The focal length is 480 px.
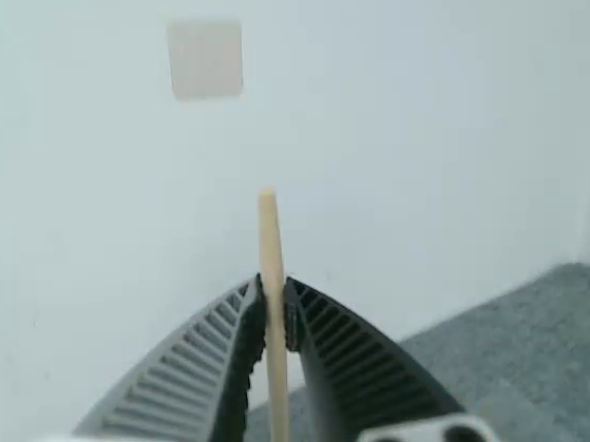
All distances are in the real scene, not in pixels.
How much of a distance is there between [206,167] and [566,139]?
45.6 cm

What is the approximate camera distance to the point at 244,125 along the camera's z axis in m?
0.381

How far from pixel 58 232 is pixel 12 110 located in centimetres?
9.0

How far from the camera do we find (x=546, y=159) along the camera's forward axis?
0.581 m

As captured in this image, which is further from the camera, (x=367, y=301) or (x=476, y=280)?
(x=476, y=280)

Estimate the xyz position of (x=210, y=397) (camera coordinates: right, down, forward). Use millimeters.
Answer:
(-15, 32, 87)

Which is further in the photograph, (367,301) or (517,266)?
(517,266)

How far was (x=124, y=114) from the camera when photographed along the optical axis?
13.27 inches

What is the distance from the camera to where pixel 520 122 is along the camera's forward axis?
535mm

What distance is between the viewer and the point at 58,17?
296mm

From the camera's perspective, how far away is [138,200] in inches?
14.43

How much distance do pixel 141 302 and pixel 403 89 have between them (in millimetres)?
300

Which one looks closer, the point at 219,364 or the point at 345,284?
the point at 219,364

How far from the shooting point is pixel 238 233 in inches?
16.50

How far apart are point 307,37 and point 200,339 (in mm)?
325

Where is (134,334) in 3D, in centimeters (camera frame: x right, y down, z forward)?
(-13.6, 9.7, 41.1)

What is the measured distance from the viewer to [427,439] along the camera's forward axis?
0.073 m
